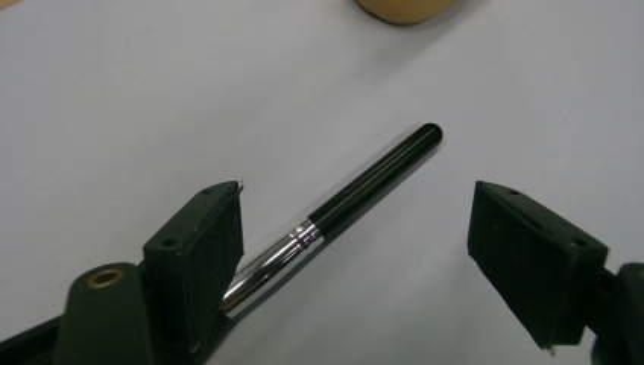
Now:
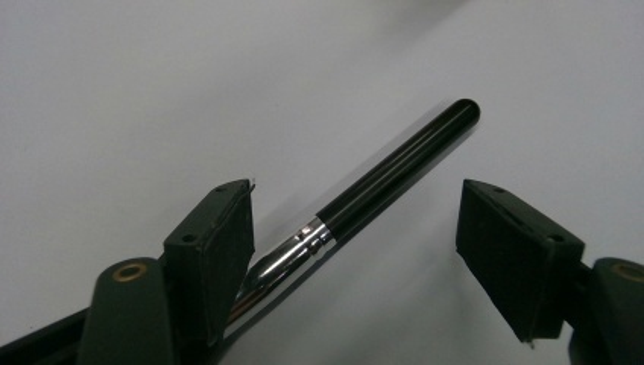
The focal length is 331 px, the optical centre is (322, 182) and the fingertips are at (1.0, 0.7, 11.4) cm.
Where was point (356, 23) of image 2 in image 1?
[343, 57]
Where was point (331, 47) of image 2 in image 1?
[321, 78]
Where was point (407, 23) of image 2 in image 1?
[387, 58]
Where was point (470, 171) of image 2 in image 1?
[435, 182]
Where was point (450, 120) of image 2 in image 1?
[417, 141]
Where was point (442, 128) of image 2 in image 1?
[411, 147]
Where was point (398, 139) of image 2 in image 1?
[376, 155]
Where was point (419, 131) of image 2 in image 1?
[394, 148]
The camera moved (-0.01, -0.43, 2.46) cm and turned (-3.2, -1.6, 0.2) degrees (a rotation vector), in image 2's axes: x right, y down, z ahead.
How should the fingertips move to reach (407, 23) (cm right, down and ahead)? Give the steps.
In image 1: (387, 58)
Lens distortion: small, but the point shifts too little to triangulate reliably
Depth ≈ 15.0 cm
Right of the camera = (x - centre x) · depth / focal length = (407 - 322) · 15.0 / 331 = 3.9 cm
Down from the camera = (y - centre y) · depth / focal length = (23 - 182) · 15.0 / 331 = -7.2 cm
Offset = (right, down, depth) - fingertips = (3.9, -7.2, 15.0) - (1.0, 0.7, 11.4) = (2.9, -7.9, 3.6) cm
Between the fingers? no
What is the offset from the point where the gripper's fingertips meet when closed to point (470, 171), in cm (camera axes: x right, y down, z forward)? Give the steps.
In image 1: (435, 182)
Lens distortion: small
Corrected for the turn = (435, 182) rotated by (3.2, 1.6, -0.2) degrees = (446, 163)
Parallax in x = 446 - 470 = -24 px
Pixels from centre = 446 - 322 = 124 px
Depth = (focal length · move right - pixels from centre · move ahead) / parallax = (331 · (-0.01) - 124 · 2.46) / (-24) = (-3.31 - 305.04) / (-24) = -308.35 / (-24) = 12.8 cm
Right of the camera = (x - centre x) · depth / focal length = (470 - 322) · 12.8 / 331 = 5.7 cm
Down from the camera = (y - centre y) · depth / focal length = (171 - 182) · 12.8 / 331 = -0.4 cm
Offset = (right, down, depth) - fingertips = (5.7, -0.4, 12.8) - (1.0, 0.7, 11.4) = (4.7, -1.1, 1.4) cm
Between the fingers? no
